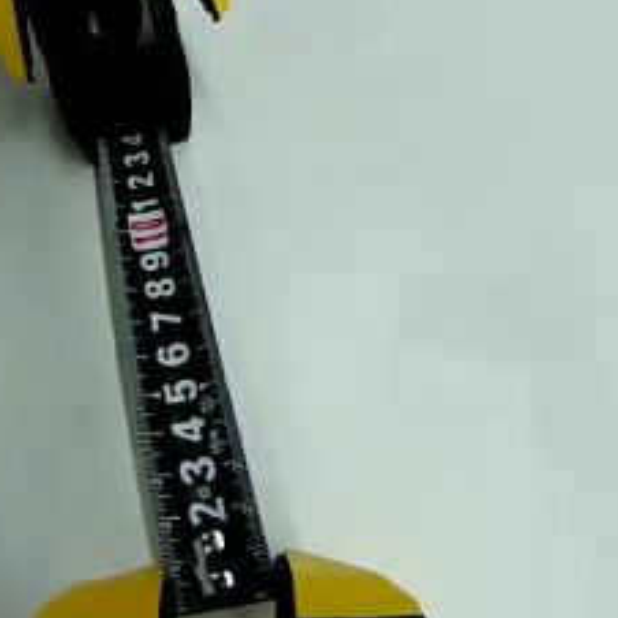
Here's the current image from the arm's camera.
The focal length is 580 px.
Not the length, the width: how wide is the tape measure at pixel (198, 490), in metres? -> 0.025 m
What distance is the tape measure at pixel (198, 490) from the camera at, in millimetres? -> 125 mm
